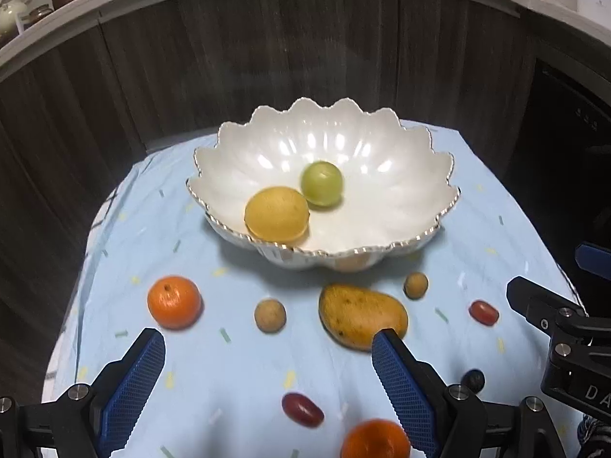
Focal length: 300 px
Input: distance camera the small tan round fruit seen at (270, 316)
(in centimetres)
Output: 23.1 centimetres
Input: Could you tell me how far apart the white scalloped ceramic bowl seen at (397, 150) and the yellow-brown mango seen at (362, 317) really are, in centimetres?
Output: 23.9 centimetres
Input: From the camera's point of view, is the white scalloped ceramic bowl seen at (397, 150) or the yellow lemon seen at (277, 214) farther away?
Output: The white scalloped ceramic bowl
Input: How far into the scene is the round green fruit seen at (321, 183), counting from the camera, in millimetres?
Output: 303 millimetres
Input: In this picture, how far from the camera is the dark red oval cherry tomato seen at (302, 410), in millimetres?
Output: 182 millimetres
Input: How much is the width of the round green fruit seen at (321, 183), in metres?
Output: 0.047 metres
